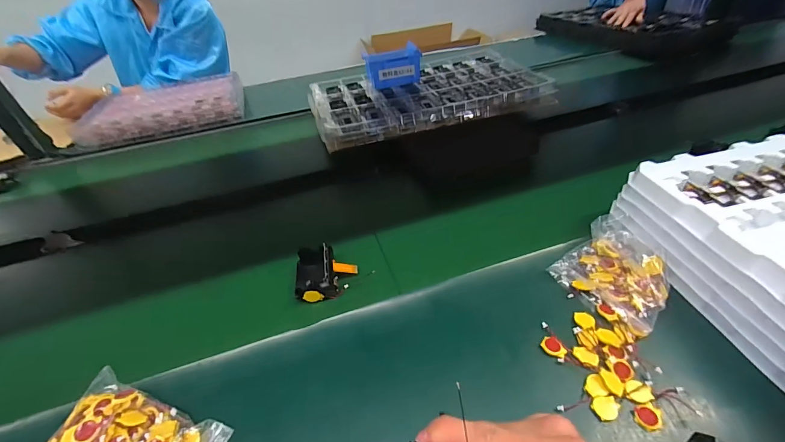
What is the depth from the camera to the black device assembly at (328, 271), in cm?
44.0
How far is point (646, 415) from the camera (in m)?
0.299
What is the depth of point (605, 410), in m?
0.306
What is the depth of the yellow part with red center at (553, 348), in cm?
35.2
